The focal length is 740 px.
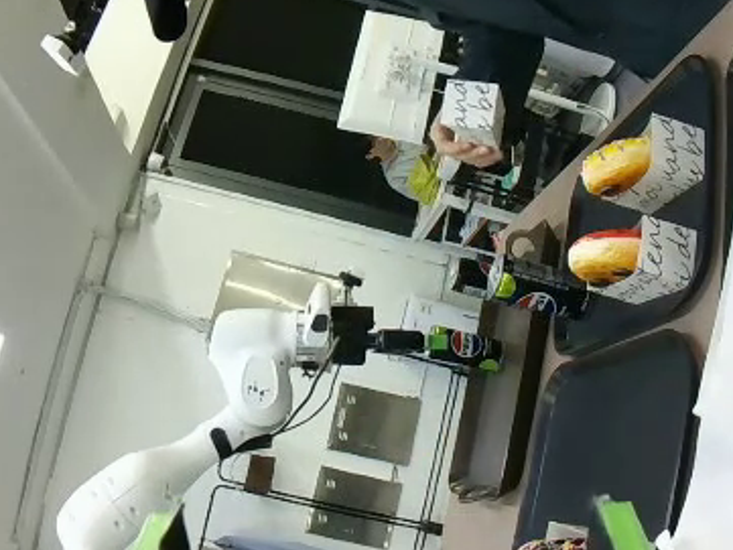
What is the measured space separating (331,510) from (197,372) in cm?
101.4

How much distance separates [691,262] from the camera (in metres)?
0.587

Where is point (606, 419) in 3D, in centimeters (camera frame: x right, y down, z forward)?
(23.4, 13.9, 68.2)

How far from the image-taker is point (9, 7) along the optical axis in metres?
2.103

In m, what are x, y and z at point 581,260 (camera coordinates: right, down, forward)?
(0.191, -0.013, 0.634)

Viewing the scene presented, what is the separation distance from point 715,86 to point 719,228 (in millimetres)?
145

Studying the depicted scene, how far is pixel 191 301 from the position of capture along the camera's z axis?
384.3cm

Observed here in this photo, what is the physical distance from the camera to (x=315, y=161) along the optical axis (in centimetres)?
403.2

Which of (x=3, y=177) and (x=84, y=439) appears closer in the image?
(x=3, y=177)

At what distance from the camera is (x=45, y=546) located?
10.844ft

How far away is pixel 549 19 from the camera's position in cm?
74.7

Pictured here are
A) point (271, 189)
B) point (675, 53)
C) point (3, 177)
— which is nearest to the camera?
point (675, 53)

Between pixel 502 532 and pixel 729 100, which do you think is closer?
pixel 729 100

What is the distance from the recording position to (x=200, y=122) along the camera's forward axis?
13.050 feet

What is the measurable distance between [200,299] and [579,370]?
3.276m

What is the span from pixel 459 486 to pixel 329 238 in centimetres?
301.0

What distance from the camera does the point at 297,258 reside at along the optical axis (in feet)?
12.951

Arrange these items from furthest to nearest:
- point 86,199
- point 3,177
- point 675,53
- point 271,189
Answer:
point 271,189
point 86,199
point 3,177
point 675,53

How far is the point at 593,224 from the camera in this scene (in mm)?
818

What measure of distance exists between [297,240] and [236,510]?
1477 mm

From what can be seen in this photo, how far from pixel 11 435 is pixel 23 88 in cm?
153.1

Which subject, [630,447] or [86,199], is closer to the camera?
[630,447]

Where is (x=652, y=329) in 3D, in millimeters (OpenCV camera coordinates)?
(261, 48, 634)
